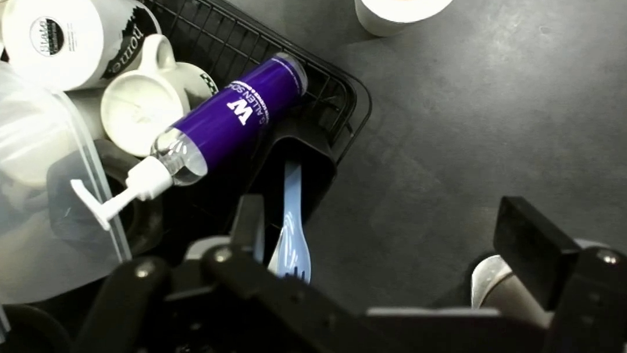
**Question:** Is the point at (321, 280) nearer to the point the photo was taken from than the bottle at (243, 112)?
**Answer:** Nope.

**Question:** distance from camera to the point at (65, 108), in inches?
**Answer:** About 11.8 inches.

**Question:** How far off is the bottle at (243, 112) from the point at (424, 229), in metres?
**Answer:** Roughly 0.268 metres in a straight line.

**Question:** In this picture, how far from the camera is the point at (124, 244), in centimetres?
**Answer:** I'd estimate 33.1 centimetres.

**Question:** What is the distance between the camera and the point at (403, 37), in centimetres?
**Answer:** Close to 44.5 centimetres.

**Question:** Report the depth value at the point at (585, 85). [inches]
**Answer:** Approximately 17.2 inches.

